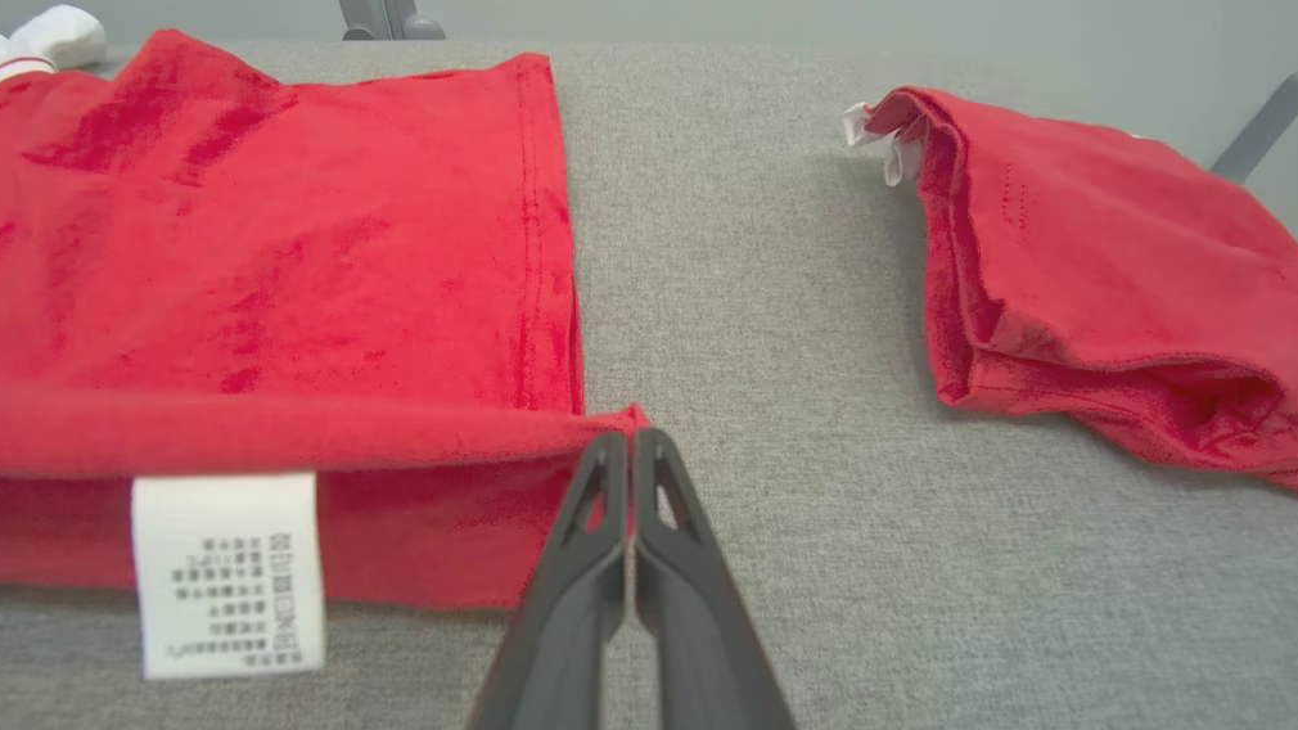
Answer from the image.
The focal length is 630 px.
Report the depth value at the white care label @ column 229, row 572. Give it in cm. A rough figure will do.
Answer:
Estimated at 9 centimetres.
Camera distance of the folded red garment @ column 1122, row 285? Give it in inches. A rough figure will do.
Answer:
It's about 7 inches away.
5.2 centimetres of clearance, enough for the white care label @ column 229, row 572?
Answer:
Yes.
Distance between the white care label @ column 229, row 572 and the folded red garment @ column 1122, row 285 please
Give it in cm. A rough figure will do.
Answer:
Approximately 24 centimetres.
